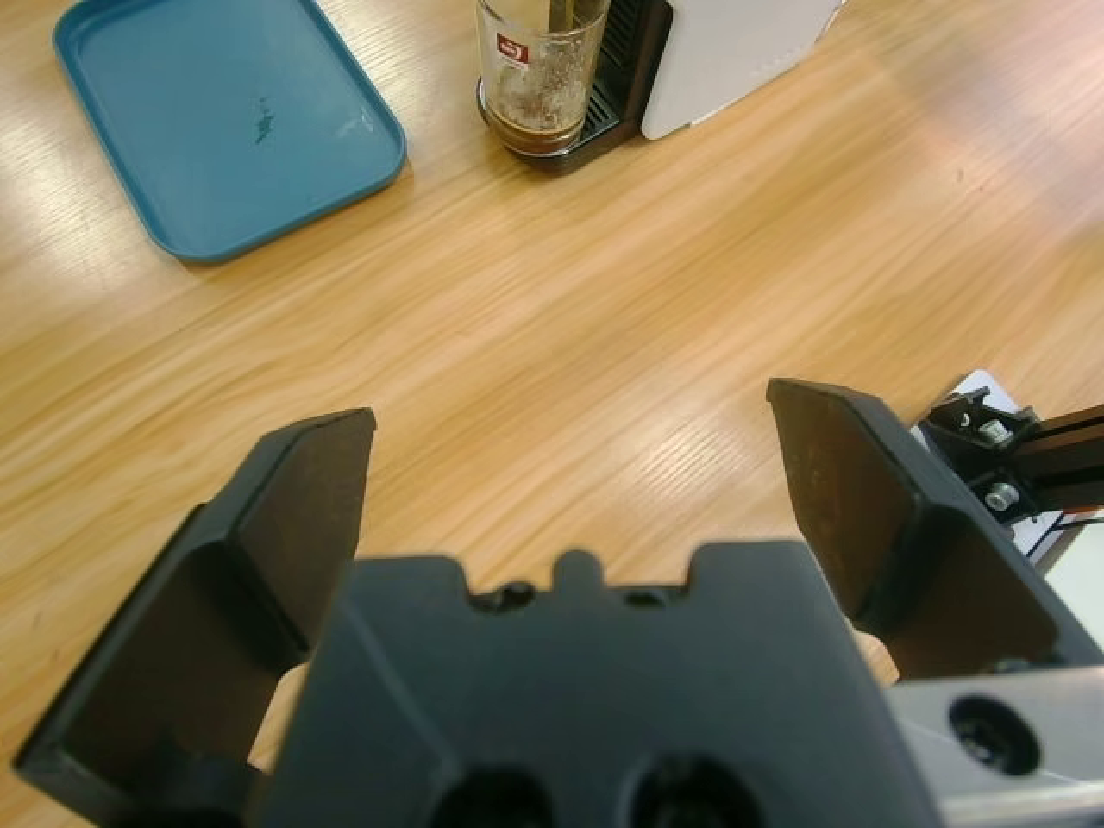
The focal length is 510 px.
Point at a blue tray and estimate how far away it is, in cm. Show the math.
Position in the image: (238, 121)
Endpoints: (109, 156), (340, 41)
Apparent size = √((340 - 109)² + (156 - 41)²) = 258 px
Real size ≈ 17.2 cm
Depth = focal length × real size / apparent size = 510 × 17.2 / 258 = 34.0 cm
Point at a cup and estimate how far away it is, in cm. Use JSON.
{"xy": [539, 43], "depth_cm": 26.1}
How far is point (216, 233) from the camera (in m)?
0.322
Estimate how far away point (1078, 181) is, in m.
0.427
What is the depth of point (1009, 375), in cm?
37.4
